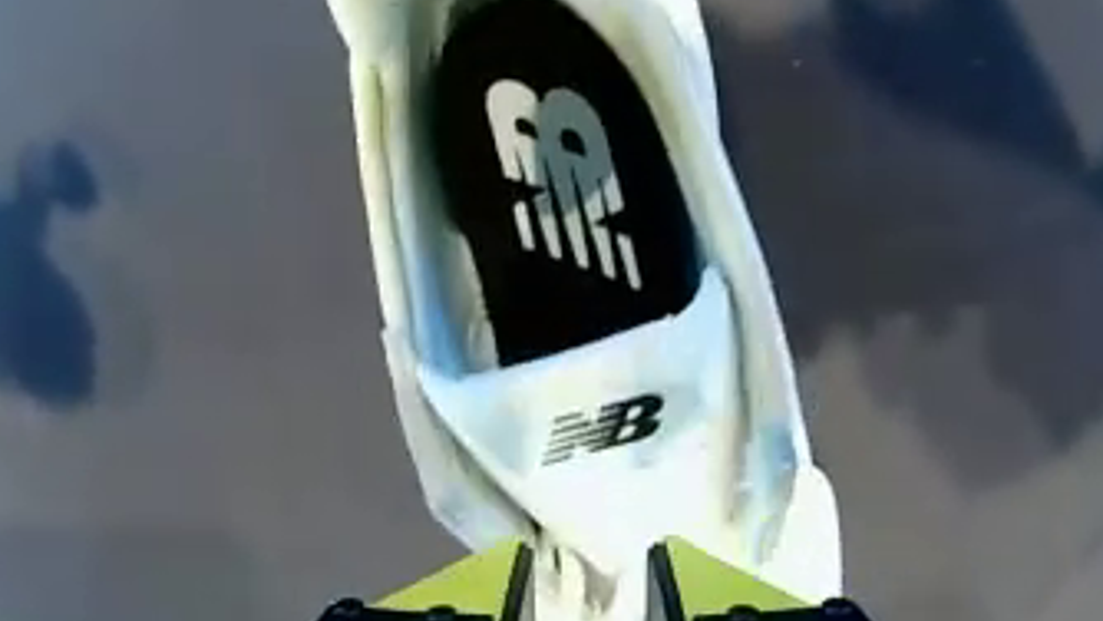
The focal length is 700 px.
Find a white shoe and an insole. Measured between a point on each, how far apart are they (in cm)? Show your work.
White shoe: pixel (493, 222), depth ≈ 18.4 cm
Insole: pixel (559, 189), depth ≈ 17.8 cm
Gap in the image plane ≈ 2.0 cm
Depth gap = 18.4 − 17.8 = 0.6 cm
Distance = √(gap in the image plane² + depth gap²) = √(2.0² + 0.6²) = 2.1 cm
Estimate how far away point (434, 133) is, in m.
0.167
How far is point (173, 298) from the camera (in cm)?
24.3
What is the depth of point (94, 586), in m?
0.279
